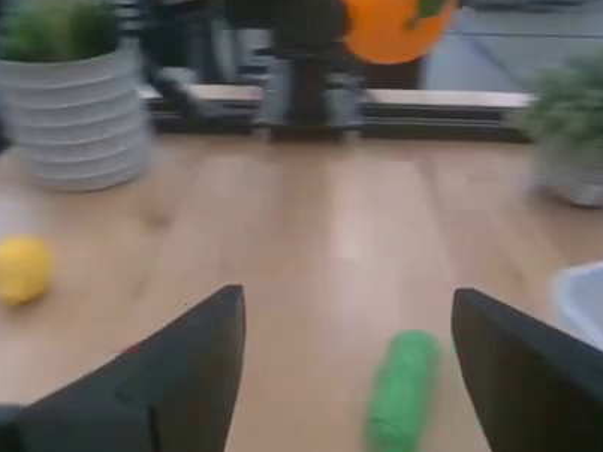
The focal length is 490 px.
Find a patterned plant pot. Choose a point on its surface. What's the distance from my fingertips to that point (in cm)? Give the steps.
Where the fingertips would meet: at (352, 318), depth ≈ 10.9 cm
Patterned plant pot: at (72, 111), depth ≈ 43.2 cm
Ahead = object depth − fingertip depth = 43.2 − 10.9 = 32.3 cm
Right of the fingertips ≈ -21.8 cm
Down from the fingertips ≈ -12.9 cm
Straight-line distance = √(ahead² + right² + down²) = √(32.3² + (-21.8)² + (-12.9)²) = 41.0 cm
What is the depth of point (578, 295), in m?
0.254
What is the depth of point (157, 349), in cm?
7.3
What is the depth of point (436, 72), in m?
3.648
